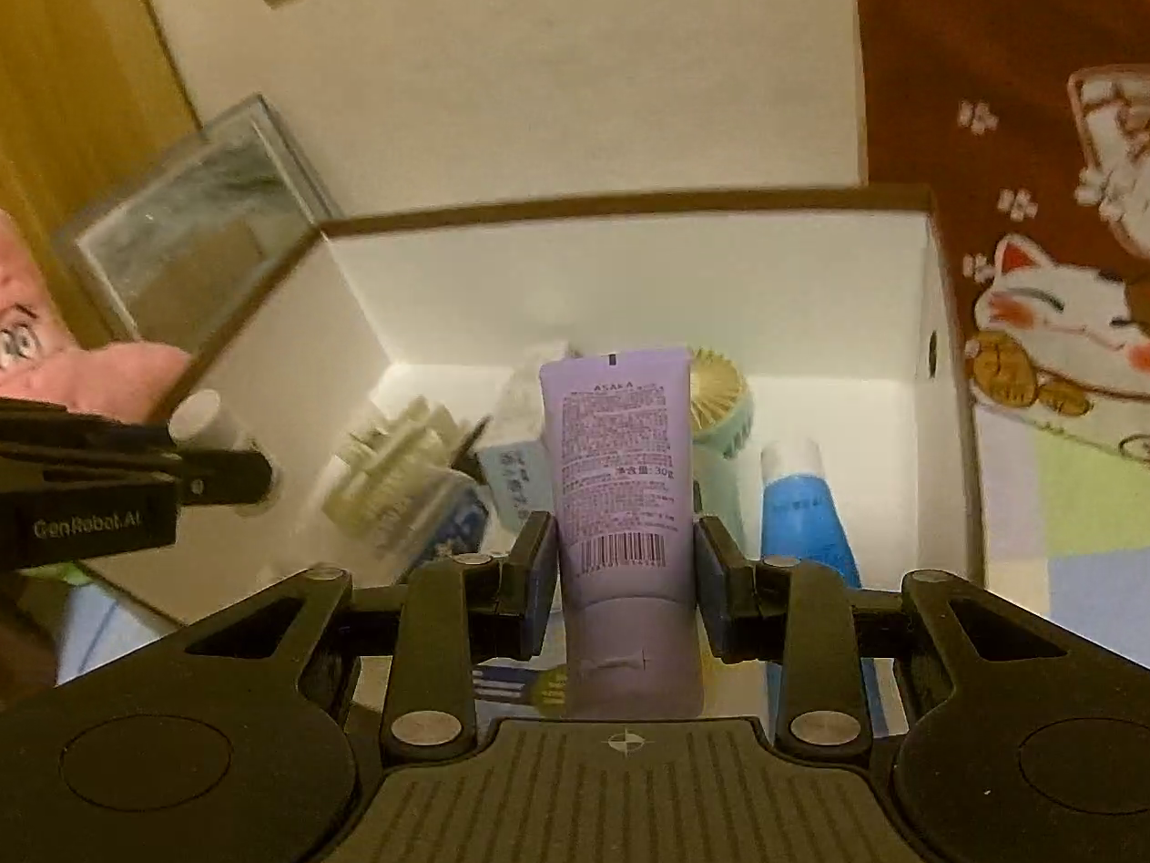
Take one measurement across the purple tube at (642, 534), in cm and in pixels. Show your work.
True size ≈ 2.5 cm
Edge pixels: (561, 538), (691, 533)
Size in pixels = √((691 − 561)² + (538 − 533)²) = 130 px
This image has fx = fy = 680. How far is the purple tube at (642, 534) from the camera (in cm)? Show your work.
Depth = focal length × true size ÷ size in pixels = 680 × 2.5 ÷ 130 = 13.1 cm
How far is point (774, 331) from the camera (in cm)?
33.9
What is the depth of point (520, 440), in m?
0.256
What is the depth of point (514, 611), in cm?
9.4
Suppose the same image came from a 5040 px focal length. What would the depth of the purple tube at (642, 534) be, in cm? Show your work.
Depth = focal length × true size ÷ size in pixels = 5040 × 2.5 ÷ 130 = 96.9 cm
